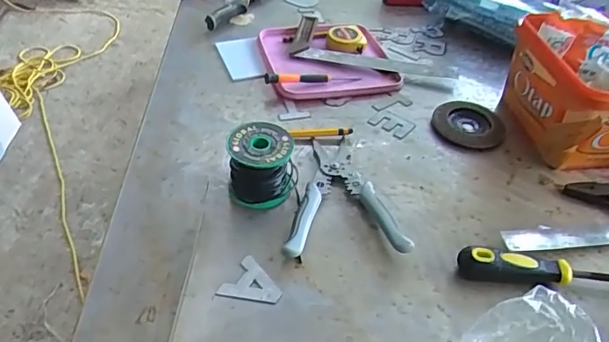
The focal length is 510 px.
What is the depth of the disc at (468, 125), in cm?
69.4
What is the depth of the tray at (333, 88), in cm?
77.8
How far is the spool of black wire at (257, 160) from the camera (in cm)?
56.4
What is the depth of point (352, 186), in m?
0.561
